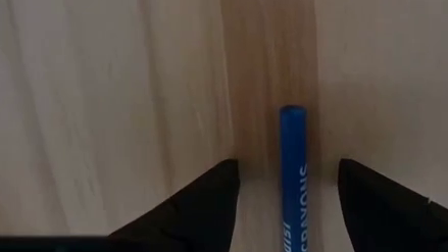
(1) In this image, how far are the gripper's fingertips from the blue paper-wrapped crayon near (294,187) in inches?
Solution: around 0.4 inches
